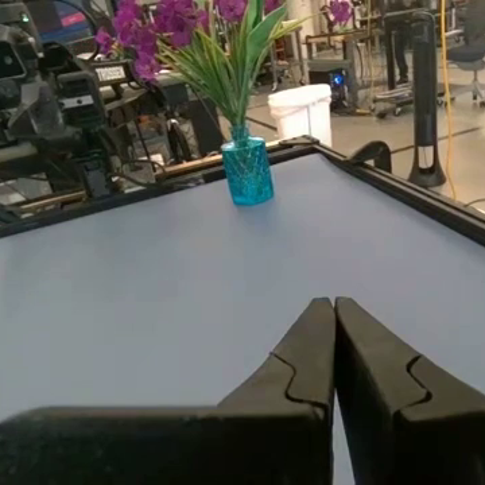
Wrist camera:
Q: Measure the width of the blue vase from the image. (Unit: centimeters)
A: It's about 5.8 cm across.
Q: How long is the blue vase in actual size, in centimeters?
A: I'd say 10.9 cm.
Q: Let me know the depth of the blue vase. (Unit: centimeters)
A: Depth: 59.0 cm.
